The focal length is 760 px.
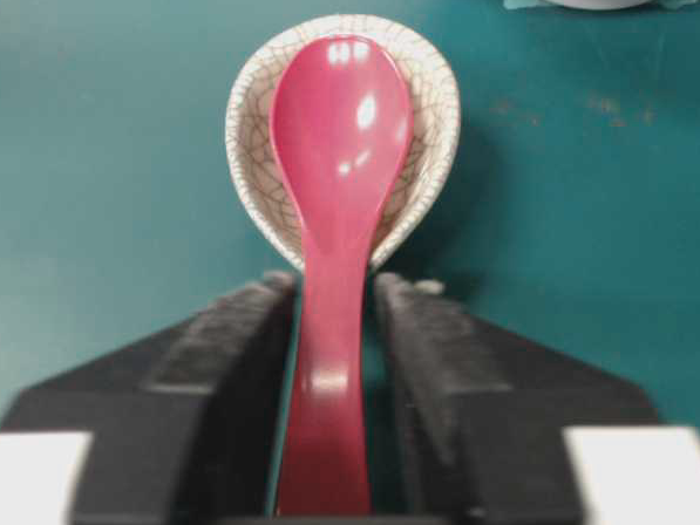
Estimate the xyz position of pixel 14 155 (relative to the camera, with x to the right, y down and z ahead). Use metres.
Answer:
(-0.106, -0.034, 0.241)

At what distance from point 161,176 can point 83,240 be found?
31 millimetres

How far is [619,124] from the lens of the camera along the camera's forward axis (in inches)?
9.22

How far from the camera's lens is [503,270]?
0.674ft

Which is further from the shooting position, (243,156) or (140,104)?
(140,104)

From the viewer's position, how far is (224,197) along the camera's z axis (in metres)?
0.226

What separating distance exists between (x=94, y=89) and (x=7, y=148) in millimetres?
35

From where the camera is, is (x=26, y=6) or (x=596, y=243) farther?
(x=26, y=6)

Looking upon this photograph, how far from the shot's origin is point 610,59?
251 millimetres

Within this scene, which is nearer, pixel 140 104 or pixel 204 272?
pixel 204 272

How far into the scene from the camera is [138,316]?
0.668 ft

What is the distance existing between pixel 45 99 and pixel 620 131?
0.187m

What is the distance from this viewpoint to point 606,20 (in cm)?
26.3

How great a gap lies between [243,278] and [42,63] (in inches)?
4.78

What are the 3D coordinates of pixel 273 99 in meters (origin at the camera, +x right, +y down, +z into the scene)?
(-0.020, -0.044, 0.205)

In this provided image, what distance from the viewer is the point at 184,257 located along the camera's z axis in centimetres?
21.4

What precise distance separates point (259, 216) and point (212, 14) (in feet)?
0.388

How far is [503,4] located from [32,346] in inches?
7.53

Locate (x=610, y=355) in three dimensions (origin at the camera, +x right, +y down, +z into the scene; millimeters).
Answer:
(65, 23, 189)

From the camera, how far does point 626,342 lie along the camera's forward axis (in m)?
0.191

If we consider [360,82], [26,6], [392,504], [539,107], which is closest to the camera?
[392,504]

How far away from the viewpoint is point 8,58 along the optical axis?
0.881 ft

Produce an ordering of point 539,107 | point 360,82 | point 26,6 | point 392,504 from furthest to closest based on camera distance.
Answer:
point 26,6
point 539,107
point 360,82
point 392,504
